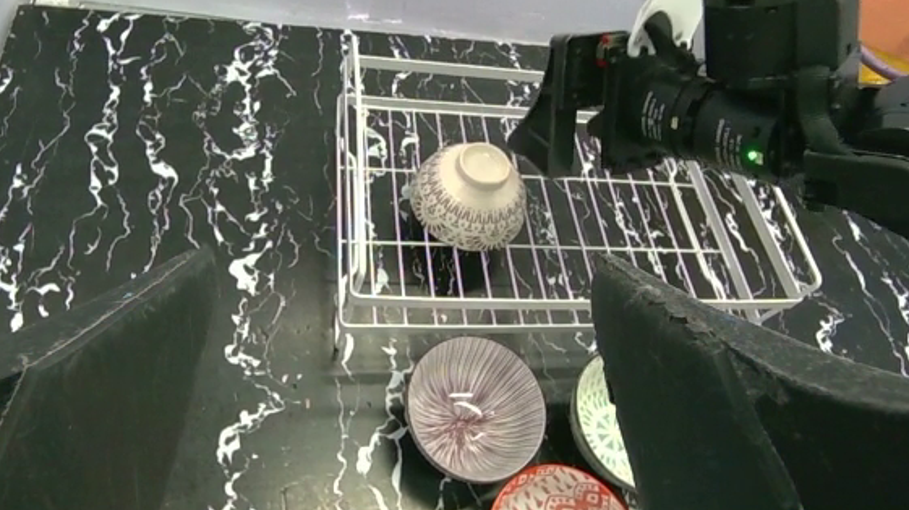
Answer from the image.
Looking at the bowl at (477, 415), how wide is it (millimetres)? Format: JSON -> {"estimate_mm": 109}
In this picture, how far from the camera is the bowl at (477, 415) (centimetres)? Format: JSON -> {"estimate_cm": 53}
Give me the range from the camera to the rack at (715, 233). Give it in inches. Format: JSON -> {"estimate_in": 28}
